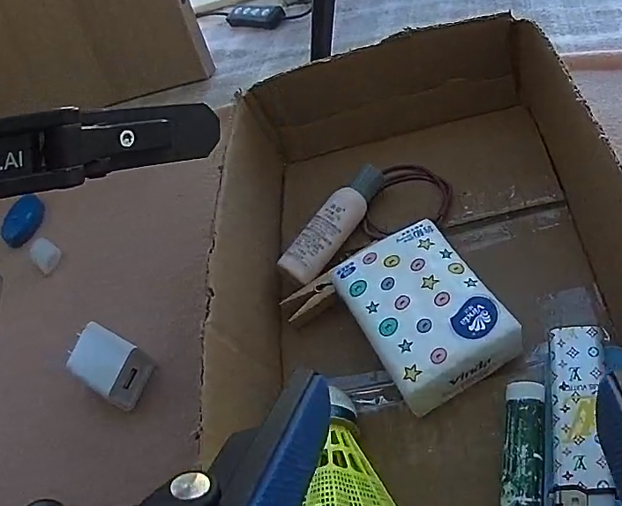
Q1. What's the 3D distance the spot at pixel (163, 3) to the spot at pixel (240, 99)? Tell me briefly.
A1. Around 7.5 in, point to point.

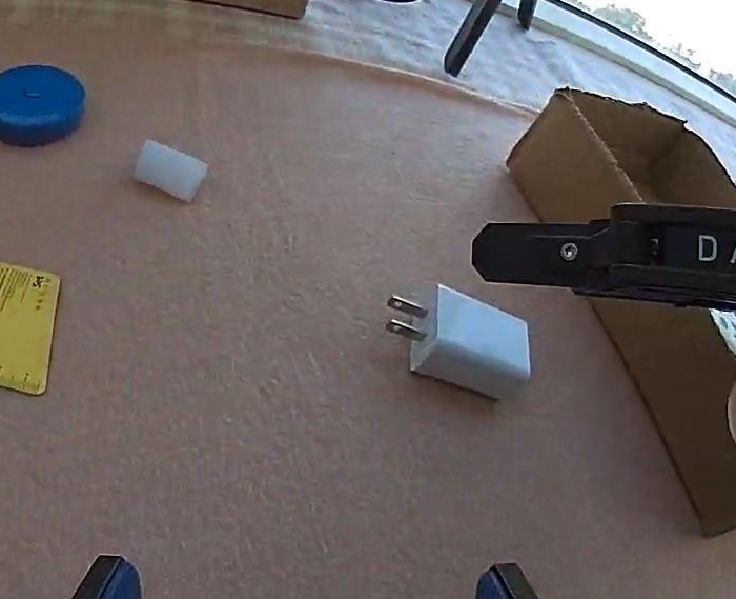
Q2. What's the 3D distance the spot at pixel (310, 443) to the spot at pixel (728, 62)? Tell me briefly.
A2. Around 33.0 in, point to point.

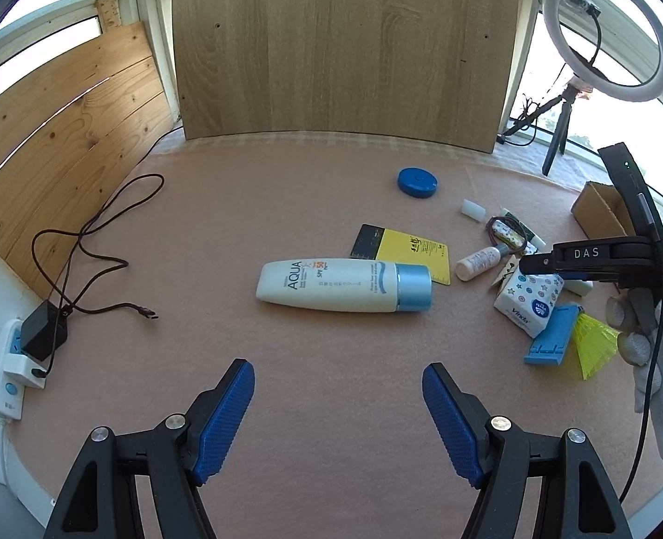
Q3. What's the 3D distance the spot at pixel (206, 135) to the spot at pixel (126, 403)? Tell me briefly.
A3. Around 18.3 in, point to point.

